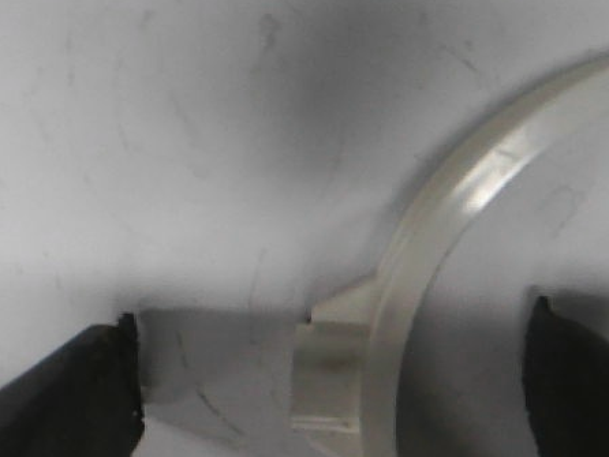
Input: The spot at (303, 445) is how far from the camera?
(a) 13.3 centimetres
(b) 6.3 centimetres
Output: (a) 13.3 centimetres
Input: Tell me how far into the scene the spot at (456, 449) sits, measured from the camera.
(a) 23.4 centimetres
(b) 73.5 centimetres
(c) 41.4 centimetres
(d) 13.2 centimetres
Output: (d) 13.2 centimetres
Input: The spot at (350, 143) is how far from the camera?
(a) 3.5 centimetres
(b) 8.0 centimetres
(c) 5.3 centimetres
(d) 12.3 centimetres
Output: (d) 12.3 centimetres
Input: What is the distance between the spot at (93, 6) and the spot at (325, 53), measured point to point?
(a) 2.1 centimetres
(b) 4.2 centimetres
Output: (b) 4.2 centimetres
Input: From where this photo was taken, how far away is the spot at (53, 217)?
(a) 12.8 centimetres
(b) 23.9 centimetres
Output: (a) 12.8 centimetres
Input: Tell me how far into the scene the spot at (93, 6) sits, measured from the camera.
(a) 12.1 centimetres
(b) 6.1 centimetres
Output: (a) 12.1 centimetres
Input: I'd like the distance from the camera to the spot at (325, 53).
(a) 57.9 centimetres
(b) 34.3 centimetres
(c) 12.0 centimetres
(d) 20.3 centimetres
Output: (c) 12.0 centimetres
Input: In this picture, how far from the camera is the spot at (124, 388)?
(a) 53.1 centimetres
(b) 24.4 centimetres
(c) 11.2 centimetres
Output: (c) 11.2 centimetres
